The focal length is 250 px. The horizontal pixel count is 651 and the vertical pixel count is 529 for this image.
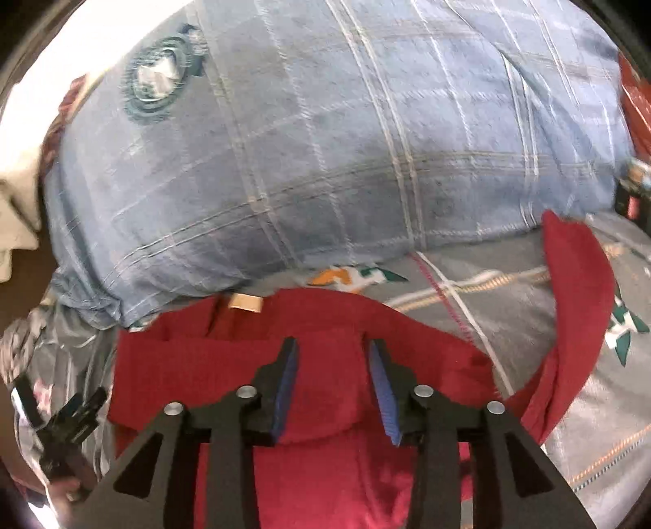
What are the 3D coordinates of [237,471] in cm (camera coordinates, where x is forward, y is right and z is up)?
(4.2, -2.1, -4.5)

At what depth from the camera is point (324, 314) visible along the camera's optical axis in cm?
22.2

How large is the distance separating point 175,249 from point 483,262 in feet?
1.198

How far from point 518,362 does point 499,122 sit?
22.1 centimetres

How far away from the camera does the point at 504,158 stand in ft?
0.607

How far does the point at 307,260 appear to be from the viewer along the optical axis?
286mm

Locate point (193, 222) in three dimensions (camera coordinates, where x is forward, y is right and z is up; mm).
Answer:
(264, -160, 66)

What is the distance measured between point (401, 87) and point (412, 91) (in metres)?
0.011

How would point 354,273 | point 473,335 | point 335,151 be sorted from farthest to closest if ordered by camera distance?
1. point 354,273
2. point 335,151
3. point 473,335

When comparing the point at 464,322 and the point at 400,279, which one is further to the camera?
the point at 400,279

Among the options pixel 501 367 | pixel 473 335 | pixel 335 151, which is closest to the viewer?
pixel 501 367

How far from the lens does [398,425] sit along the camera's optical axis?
6.2 centimetres

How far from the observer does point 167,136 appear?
0.712ft

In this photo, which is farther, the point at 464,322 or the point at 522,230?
the point at 522,230

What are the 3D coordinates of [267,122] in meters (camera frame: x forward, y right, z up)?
(0.208, -0.059, 0.154)

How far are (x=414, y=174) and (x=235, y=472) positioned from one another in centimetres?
24.8

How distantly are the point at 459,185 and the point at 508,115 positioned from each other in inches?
4.03

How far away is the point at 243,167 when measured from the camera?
232 millimetres

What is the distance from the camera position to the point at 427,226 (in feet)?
0.795

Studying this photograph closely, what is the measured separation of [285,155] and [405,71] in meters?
0.147

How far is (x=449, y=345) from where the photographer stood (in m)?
0.159

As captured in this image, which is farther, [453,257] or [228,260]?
[228,260]

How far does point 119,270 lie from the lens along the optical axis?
31.4cm
